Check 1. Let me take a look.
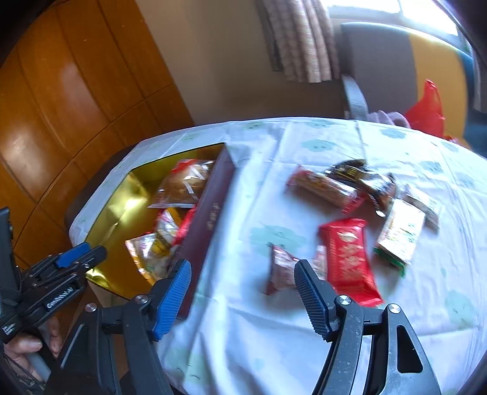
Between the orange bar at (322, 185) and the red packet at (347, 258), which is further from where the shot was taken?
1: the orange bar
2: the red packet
1

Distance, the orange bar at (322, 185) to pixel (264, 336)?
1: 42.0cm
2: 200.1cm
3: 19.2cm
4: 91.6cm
3

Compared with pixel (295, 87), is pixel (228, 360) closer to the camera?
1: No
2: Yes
2

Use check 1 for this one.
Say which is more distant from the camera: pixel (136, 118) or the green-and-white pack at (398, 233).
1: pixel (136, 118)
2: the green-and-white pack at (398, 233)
1

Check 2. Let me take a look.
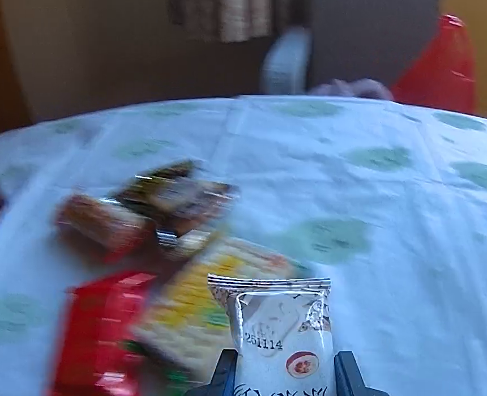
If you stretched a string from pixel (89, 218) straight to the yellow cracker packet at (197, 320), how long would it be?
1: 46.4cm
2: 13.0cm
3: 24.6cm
2

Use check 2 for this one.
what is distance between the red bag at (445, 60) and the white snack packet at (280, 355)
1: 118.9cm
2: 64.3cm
2

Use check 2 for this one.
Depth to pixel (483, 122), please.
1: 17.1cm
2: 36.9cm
2

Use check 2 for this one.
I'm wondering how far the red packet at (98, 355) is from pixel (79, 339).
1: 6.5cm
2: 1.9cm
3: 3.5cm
2

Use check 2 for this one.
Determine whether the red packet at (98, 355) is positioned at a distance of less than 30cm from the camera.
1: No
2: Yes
2

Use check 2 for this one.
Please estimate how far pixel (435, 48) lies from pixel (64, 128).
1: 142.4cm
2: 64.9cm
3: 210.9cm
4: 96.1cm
2

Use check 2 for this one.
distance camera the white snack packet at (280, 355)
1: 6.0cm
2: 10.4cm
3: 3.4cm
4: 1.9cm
2

